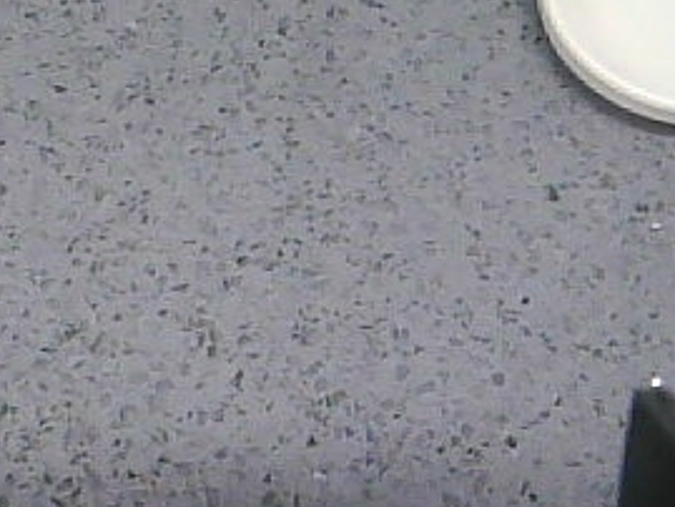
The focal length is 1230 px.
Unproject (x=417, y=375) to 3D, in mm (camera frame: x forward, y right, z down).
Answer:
(257, 17, 25)

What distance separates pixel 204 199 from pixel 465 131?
0.06m

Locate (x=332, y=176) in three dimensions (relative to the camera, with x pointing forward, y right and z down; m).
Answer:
(0.275, -0.001, -0.017)

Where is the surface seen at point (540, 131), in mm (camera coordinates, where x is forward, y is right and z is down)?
(286, 47, -28)

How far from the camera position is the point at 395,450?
0.817ft

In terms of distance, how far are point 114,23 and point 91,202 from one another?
48 mm

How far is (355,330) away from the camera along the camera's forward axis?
260 mm

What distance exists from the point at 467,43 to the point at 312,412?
3.98 inches

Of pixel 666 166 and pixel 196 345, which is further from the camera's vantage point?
pixel 666 166

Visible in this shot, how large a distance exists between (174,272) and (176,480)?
45 millimetres

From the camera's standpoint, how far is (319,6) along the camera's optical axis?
296mm

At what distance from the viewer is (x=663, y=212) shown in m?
0.28

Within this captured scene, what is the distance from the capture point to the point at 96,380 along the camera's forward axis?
0.25m

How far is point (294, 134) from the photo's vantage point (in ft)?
0.92

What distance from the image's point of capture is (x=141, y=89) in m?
0.28

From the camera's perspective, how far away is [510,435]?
0.25 meters

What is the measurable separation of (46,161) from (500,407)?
11.1 centimetres

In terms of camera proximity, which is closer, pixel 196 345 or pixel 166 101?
pixel 196 345

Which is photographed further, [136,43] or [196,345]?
[136,43]

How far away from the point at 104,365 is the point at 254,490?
4.0 cm

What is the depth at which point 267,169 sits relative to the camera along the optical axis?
27.4 cm
